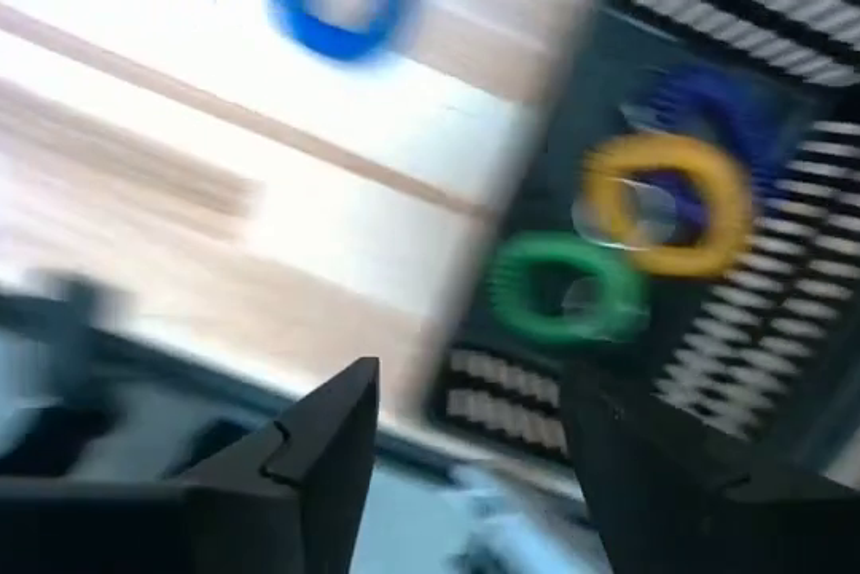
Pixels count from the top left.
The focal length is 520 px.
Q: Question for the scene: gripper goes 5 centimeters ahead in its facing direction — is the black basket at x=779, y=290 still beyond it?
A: Yep.
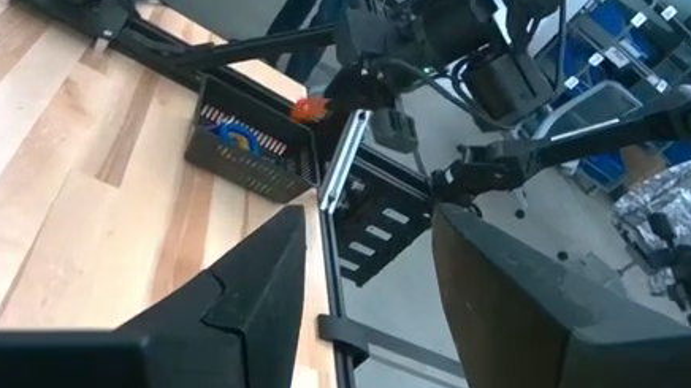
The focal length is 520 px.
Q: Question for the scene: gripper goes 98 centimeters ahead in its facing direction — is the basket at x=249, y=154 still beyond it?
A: Nope.
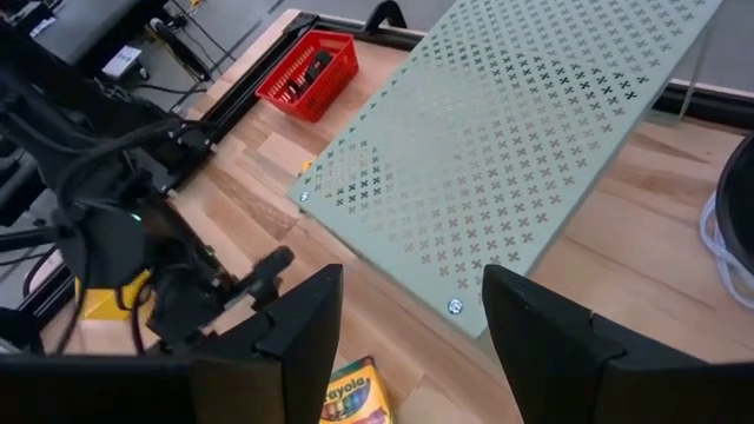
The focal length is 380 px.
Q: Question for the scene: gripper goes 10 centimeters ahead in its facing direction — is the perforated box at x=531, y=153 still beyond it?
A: Yep.
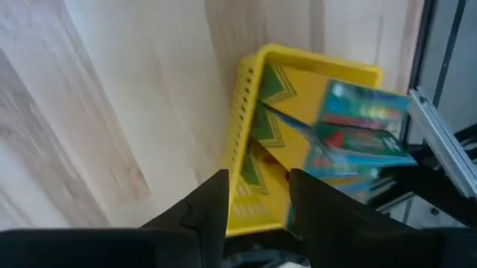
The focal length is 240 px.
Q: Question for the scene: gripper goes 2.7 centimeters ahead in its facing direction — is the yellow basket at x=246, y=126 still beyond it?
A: Yep.
